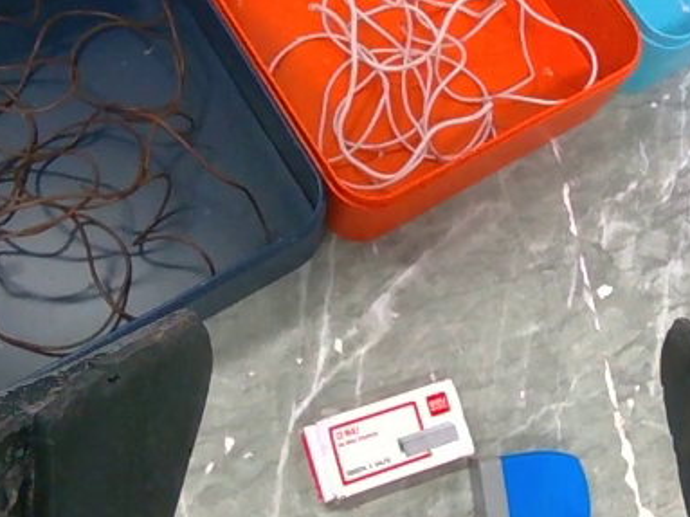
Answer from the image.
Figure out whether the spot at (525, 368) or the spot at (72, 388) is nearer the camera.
The spot at (72, 388) is nearer the lens.

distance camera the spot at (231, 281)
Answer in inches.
Approximately 13 in.

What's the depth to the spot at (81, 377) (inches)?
That's 4 in.

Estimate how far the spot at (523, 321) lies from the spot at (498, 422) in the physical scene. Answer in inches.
2 in

